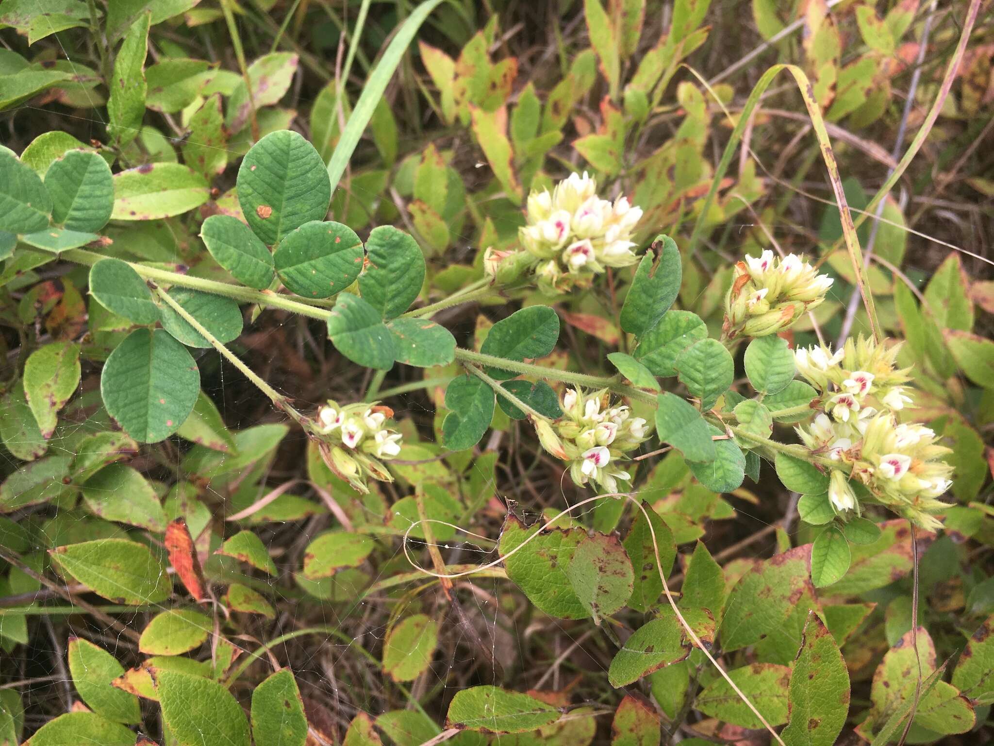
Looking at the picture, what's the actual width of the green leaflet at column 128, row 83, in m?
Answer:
Just about 0.012 m.
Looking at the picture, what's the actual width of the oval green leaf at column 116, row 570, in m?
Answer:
Just about 0.018 m.
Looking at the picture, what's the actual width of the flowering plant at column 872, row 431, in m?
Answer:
Just about 0.026 m.
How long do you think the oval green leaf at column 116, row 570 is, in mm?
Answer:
36 mm or so.
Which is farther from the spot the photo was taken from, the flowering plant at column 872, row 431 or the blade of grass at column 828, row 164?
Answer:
Farther: the blade of grass
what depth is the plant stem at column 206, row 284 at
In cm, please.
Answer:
Roughly 25.9 cm from the viewpoint.
